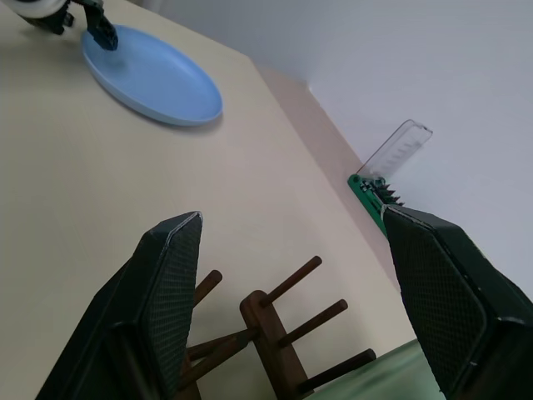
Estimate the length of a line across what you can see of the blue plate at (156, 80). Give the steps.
True size ≈ 18.8 cm
Opposite edges: (83, 43), (220, 112)
Size in pixels = √((220 - 83)² + (112 - 43)²) = 153 px
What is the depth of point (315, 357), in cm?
30.7
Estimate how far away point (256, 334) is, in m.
0.278
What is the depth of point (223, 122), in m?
0.506
